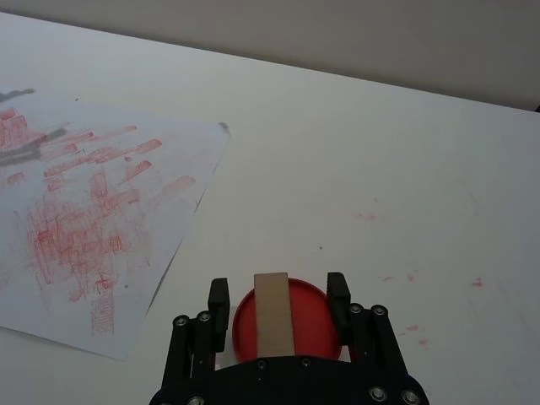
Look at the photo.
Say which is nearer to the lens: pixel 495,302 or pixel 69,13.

Looks like pixel 495,302.

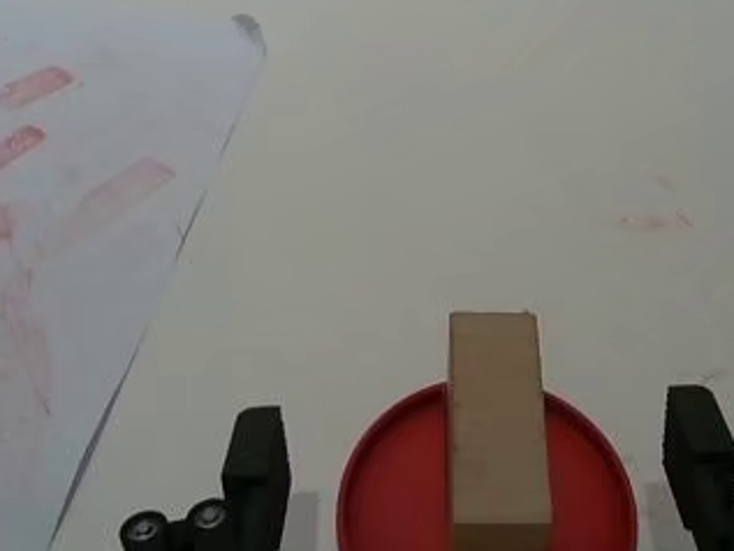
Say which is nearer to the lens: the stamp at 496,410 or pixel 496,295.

Looks like the stamp at 496,410.

